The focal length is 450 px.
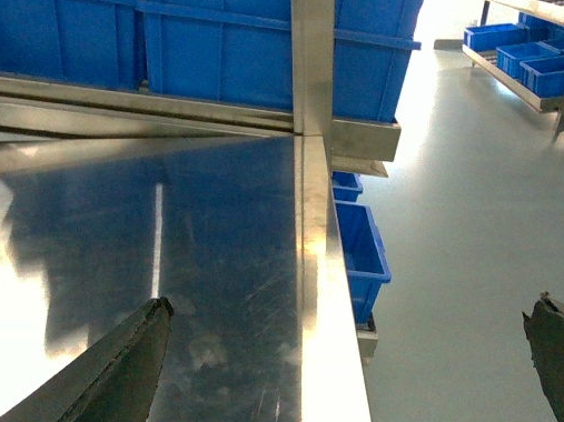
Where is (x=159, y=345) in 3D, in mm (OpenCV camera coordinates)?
(-27, 30, 100)

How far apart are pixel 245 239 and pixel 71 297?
7.05 inches

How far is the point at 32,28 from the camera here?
0.81 metres

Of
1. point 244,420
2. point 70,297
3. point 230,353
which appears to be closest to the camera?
point 244,420

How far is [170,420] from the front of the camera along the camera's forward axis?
31.3cm

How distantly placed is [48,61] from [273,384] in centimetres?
77.7

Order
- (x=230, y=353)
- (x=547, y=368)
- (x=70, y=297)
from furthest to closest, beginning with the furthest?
1. (x=70, y=297)
2. (x=230, y=353)
3. (x=547, y=368)

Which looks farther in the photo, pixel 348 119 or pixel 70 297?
pixel 348 119

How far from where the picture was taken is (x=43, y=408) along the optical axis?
72mm

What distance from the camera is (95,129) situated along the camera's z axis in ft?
2.52

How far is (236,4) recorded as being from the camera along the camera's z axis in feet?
2.40

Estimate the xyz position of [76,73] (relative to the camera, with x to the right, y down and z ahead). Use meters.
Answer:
(-0.385, -0.258, 0.855)

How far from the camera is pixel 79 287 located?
0.44m

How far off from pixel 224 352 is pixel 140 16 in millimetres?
684

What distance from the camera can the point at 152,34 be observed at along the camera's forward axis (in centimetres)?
76.1

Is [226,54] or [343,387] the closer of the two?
[343,387]

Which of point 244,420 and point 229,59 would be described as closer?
point 244,420

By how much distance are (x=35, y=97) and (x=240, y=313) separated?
2.011 feet

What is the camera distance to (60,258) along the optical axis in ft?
1.57

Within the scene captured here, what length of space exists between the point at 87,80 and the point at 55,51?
0.07 meters

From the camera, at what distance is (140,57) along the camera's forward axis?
0.86m

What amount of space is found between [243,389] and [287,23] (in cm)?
59.6

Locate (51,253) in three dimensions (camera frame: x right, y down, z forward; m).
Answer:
(-0.243, 0.045, 0.484)
